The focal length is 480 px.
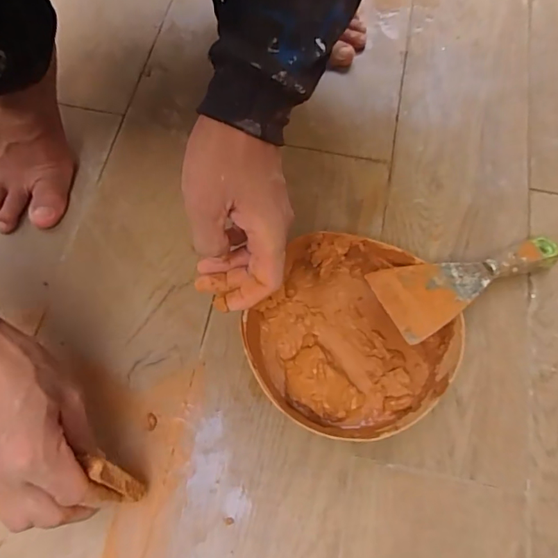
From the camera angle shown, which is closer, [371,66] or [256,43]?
[256,43]

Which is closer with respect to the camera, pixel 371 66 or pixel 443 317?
pixel 443 317

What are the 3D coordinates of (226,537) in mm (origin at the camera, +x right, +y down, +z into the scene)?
(-41, 206, 386)

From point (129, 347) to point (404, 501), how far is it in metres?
0.273

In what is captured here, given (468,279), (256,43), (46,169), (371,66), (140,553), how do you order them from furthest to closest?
(371,66) > (46,169) > (468,279) > (140,553) > (256,43)

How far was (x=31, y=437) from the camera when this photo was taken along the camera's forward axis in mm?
303

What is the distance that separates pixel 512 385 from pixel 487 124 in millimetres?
295

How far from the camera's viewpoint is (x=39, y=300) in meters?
0.461

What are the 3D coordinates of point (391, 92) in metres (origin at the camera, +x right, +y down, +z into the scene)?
(0.132, -0.219, 0.549)

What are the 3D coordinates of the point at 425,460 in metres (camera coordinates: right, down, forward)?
(0.126, 0.156, 0.406)

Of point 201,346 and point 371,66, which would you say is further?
point 371,66

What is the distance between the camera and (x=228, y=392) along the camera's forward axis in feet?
1.403

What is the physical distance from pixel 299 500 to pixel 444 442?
0.439ft

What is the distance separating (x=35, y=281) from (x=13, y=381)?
0.181m

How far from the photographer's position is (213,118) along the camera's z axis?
0.290 meters

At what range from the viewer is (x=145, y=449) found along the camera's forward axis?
41.1 cm

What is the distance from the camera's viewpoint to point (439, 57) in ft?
1.870

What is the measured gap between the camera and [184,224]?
19.17 inches

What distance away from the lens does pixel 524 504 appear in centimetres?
39.5

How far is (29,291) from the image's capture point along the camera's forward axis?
1.519 feet

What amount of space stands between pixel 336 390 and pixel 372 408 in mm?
40

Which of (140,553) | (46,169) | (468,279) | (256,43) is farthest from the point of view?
(46,169)

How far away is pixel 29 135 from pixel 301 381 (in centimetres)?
33.7
